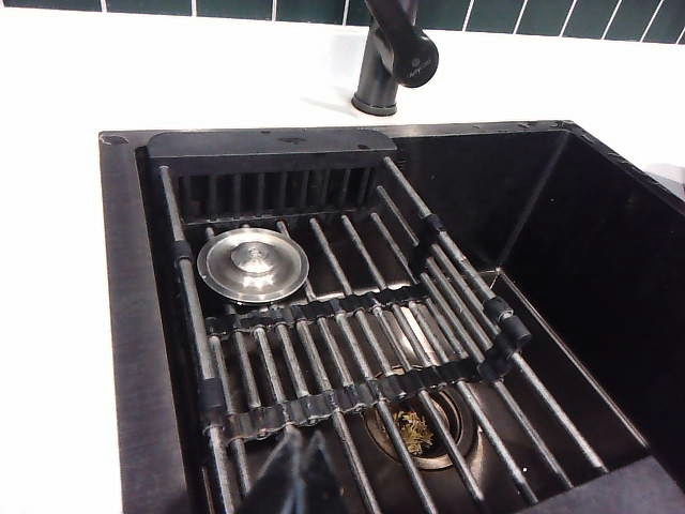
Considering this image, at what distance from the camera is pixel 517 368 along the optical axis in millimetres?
308

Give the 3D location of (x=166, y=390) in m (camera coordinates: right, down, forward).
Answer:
(-0.086, 0.061, 0.227)

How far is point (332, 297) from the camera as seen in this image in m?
0.422

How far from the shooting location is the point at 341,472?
41.5 cm

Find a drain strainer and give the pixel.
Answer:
(423,429)

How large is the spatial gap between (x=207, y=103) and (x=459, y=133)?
248 millimetres

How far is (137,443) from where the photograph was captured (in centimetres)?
20.7

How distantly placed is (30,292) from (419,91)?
452mm

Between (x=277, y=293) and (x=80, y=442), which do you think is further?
(x=277, y=293)

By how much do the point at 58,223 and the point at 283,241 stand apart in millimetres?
164

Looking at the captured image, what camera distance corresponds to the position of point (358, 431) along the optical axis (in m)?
0.454

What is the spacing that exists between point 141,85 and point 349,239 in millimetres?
244

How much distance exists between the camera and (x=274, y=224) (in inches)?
17.56

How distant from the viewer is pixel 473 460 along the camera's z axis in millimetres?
459

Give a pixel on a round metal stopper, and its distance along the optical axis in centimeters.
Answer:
[254,265], 37.4 centimeters

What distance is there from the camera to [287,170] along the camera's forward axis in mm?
413

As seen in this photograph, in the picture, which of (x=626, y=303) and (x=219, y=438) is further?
(x=626, y=303)

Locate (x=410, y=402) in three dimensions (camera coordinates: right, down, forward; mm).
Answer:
(60, 148, 500)

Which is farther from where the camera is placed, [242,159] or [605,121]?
[605,121]
